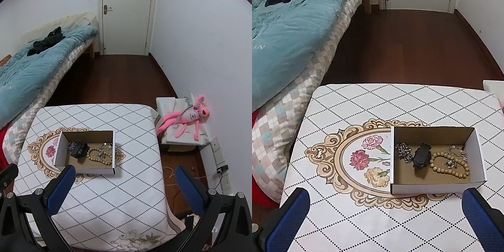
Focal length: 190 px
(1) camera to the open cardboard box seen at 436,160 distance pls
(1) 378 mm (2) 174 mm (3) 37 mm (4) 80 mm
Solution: 1
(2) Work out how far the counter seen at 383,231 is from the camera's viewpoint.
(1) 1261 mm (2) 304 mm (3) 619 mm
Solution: 2
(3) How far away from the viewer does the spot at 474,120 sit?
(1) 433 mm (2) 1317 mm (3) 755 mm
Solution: 1
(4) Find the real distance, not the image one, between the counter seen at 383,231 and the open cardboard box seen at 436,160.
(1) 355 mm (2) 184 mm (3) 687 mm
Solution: 2
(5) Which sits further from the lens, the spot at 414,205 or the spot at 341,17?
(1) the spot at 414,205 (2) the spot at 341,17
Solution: 2
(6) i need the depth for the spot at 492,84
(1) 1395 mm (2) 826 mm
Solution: 2
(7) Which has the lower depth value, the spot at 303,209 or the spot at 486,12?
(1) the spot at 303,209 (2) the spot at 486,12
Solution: 1
